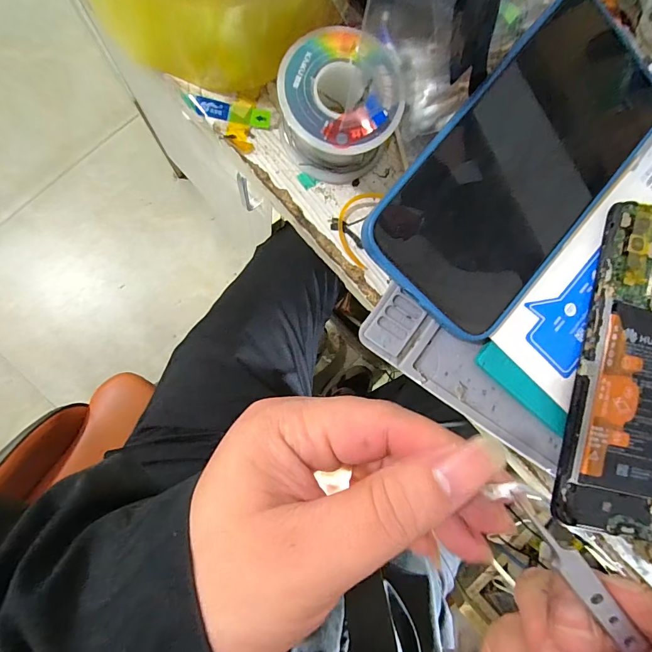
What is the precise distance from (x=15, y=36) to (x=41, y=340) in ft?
2.478

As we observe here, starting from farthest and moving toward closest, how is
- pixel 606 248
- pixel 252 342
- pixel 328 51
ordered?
1. pixel 252 342
2. pixel 606 248
3. pixel 328 51

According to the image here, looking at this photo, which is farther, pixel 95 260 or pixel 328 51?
pixel 95 260

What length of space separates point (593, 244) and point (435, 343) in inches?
3.78

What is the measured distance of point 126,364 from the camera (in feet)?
2.902

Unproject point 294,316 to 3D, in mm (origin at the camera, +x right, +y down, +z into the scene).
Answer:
(-39, -11, 454)

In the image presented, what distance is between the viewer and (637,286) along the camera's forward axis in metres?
0.185

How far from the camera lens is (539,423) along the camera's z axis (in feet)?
0.620

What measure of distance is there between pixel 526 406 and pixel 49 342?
38.23 inches

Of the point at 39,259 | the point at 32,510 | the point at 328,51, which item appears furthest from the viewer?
the point at 39,259

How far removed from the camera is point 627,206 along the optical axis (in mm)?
186

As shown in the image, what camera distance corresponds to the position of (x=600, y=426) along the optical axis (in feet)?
0.584

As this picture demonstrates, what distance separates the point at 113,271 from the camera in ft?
2.918

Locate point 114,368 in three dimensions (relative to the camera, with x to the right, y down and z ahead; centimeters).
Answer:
(-50.2, 10.1, 88.5)

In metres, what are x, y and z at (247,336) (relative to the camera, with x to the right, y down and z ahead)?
(-0.087, 0.011, 0.412)

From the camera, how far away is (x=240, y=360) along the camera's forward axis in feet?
1.332

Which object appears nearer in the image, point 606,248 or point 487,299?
point 606,248

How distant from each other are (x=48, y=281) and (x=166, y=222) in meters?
0.293

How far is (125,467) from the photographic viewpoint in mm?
178

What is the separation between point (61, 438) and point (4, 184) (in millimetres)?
733

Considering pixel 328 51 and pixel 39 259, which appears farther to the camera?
pixel 39 259

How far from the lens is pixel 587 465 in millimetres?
177

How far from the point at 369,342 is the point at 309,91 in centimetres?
11.5
